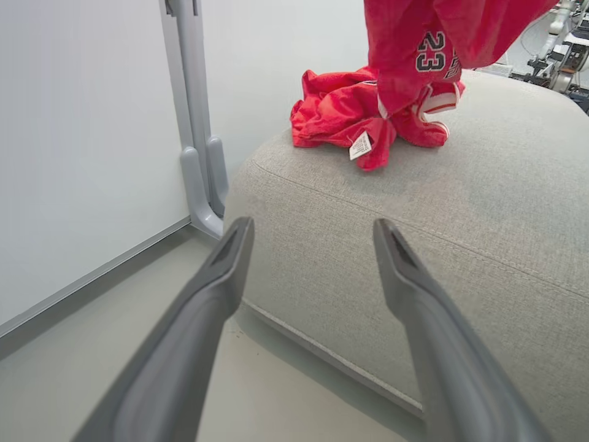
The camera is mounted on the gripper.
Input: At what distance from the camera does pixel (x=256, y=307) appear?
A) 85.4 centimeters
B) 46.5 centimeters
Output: B
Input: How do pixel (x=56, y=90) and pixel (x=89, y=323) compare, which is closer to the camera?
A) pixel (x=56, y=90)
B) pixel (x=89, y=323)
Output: A
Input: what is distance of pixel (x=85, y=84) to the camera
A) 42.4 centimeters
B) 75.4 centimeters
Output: A
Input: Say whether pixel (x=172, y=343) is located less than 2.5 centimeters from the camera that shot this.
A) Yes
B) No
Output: B
